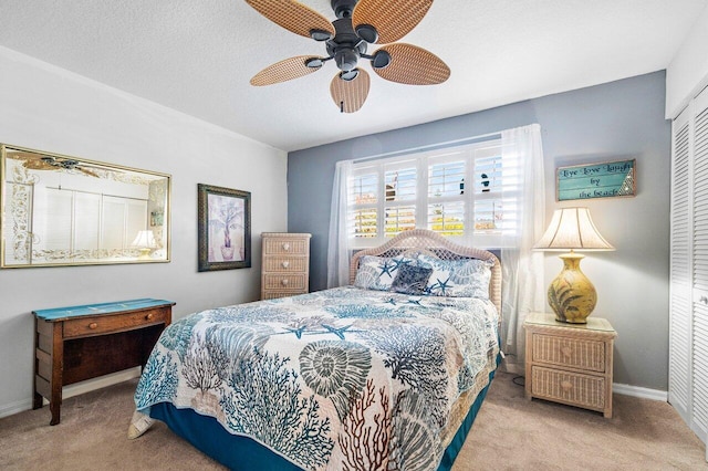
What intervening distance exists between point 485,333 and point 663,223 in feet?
5.29

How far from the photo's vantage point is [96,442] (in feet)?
6.40

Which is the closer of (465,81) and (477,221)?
(465,81)

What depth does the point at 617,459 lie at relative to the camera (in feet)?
5.81

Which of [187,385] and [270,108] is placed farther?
[270,108]

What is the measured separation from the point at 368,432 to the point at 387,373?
220mm

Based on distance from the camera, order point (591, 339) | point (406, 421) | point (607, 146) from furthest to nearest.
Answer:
point (607, 146)
point (591, 339)
point (406, 421)

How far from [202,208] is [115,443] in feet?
7.23

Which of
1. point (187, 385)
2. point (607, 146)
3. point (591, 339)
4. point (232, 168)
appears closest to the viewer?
point (187, 385)

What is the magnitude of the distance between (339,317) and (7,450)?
203 centimetres

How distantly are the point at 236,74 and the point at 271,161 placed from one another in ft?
6.20

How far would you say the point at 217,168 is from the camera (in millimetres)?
3717

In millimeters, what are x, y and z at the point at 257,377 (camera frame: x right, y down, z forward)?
(-451, 662, 1535)

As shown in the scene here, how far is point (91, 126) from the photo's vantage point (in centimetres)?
271

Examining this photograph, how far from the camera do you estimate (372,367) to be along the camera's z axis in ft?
4.35

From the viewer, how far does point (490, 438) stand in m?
1.96

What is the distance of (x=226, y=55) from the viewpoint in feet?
7.63

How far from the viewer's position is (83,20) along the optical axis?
6.47 feet

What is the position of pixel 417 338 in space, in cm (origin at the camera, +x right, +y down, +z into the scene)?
(31, 50, 161)

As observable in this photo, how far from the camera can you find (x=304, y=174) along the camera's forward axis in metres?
4.52

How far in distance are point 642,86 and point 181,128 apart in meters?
4.07

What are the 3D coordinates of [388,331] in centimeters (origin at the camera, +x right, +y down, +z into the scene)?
(18, 49, 169)

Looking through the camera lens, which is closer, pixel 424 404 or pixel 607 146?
pixel 424 404
